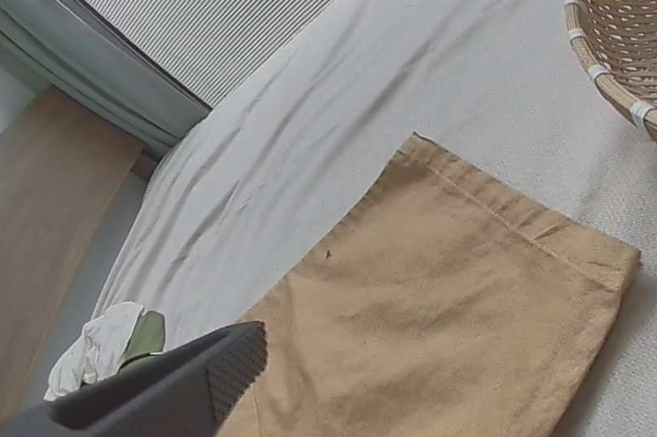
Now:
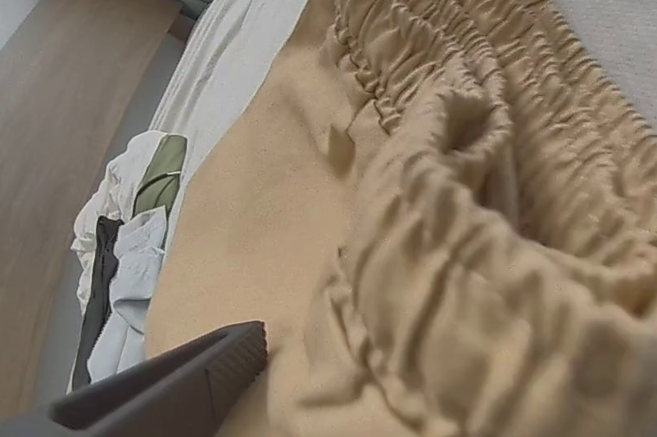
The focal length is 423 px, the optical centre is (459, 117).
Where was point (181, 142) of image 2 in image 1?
[160, 321]
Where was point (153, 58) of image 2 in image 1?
[115, 198]
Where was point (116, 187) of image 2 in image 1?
[94, 352]
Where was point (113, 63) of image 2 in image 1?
[75, 200]
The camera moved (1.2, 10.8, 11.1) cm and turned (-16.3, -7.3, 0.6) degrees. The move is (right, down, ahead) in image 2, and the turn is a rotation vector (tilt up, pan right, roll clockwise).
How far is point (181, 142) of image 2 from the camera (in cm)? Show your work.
In image 1: (160, 321)
Lens distortion: too large to triangulate
Depth by eye ≈ 51.8 cm
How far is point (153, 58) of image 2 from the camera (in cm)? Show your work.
In image 1: (115, 198)
Lens distortion: too large to triangulate
Depth by eye ≈ 109.7 cm
